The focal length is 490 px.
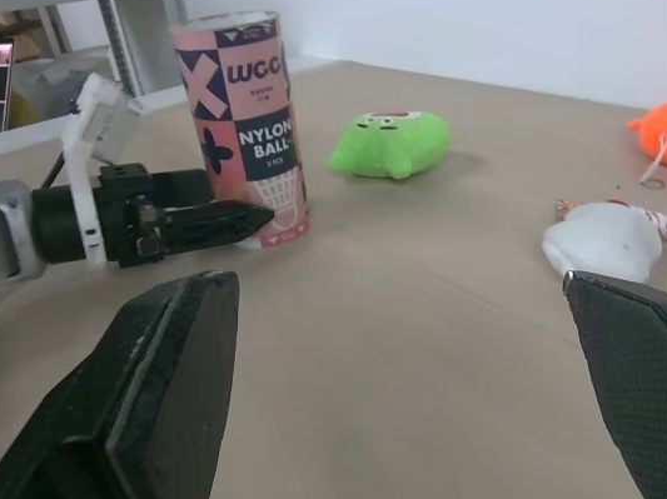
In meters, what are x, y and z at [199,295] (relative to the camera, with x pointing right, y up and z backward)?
(-0.021, -0.007, -0.077)

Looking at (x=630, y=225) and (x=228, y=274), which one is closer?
(x=228, y=274)

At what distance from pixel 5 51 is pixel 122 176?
763 millimetres

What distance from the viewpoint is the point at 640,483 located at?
0.245 ft

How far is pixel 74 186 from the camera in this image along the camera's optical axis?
0.28m

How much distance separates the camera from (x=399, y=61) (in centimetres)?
71.5

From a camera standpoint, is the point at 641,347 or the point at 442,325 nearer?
the point at 641,347

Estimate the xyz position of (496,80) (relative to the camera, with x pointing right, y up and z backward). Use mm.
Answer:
(206, 214, -610)

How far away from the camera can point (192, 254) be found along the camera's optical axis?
0.34 meters

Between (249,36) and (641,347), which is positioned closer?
(641,347)

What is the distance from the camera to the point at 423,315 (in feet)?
0.86

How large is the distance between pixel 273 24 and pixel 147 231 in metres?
0.14

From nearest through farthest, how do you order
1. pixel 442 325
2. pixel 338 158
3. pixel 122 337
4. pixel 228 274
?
1. pixel 122 337
2. pixel 228 274
3. pixel 442 325
4. pixel 338 158

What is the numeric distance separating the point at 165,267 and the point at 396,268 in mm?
154

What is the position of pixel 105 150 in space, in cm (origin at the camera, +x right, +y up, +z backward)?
(-13.0, 5.6, -28.4)

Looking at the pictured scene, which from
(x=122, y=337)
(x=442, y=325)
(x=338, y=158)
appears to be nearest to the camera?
(x=122, y=337)

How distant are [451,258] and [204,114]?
0.17 m

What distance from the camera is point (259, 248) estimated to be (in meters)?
0.34

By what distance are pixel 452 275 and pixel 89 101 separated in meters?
0.22

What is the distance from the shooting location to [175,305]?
73 millimetres

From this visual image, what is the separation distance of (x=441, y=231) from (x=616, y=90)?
0.32 metres

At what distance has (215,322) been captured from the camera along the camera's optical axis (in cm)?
8.4

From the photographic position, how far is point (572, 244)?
267mm
